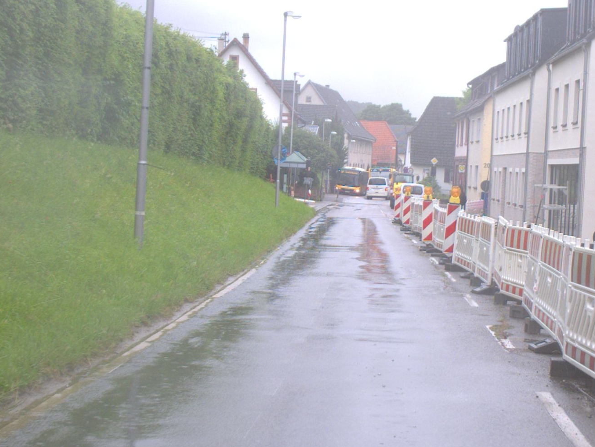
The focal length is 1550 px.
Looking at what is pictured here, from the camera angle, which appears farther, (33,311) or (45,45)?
(45,45)

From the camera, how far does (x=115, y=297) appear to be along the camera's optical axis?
53.6 ft

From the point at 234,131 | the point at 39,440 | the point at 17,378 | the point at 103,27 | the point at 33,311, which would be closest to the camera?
the point at 39,440

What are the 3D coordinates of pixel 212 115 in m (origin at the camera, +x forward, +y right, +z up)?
(54.58, -2.97, 3.76)

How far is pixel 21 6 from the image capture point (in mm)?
26799

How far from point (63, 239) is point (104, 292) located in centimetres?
81

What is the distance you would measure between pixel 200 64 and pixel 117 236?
28.9 meters

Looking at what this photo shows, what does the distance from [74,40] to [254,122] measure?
136 ft

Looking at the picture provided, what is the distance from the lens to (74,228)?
17844mm

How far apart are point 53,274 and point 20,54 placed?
45.5 ft

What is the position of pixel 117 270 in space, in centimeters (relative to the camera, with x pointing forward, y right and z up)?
(1719, -200, -52)

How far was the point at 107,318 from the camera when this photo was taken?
14.6m

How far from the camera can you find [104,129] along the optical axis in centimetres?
3658

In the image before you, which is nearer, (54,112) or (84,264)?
(84,264)

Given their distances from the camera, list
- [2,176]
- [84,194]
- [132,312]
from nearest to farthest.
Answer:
[132,312] < [2,176] < [84,194]

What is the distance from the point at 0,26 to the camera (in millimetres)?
25603

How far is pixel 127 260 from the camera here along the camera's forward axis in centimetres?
1835

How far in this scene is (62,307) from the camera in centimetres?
1394

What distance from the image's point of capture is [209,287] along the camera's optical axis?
20832 mm

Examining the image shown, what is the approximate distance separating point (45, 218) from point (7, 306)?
185 inches

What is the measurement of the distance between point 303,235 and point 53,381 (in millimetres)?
34675

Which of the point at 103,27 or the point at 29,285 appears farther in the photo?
the point at 103,27

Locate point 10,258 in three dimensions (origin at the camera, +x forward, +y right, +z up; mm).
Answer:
(14374, -2652, -323)
